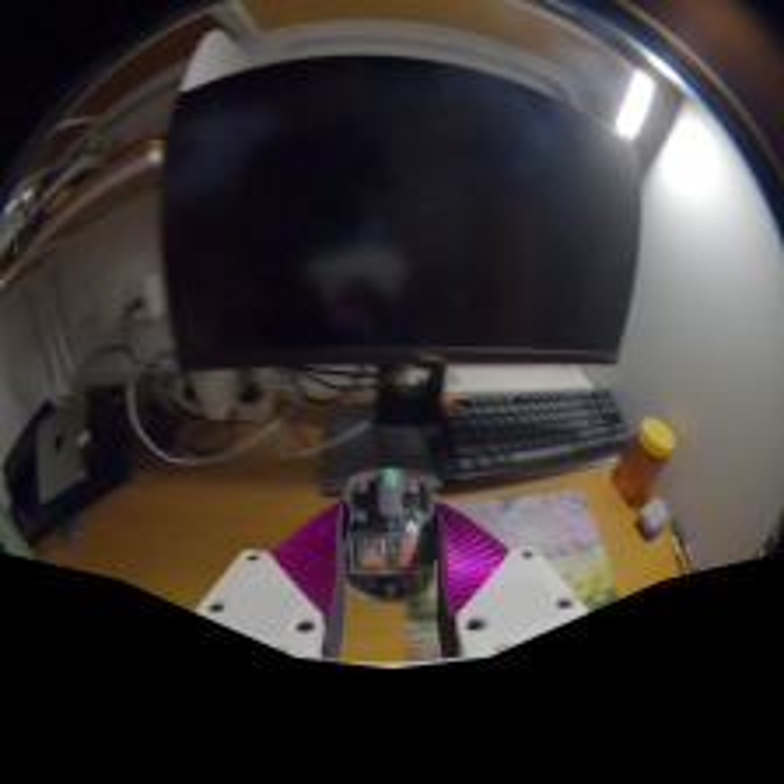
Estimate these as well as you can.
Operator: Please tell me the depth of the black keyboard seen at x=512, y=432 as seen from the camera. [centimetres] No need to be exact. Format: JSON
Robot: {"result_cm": 41}
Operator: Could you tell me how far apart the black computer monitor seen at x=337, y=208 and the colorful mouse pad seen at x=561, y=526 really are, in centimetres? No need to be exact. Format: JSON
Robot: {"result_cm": 45}
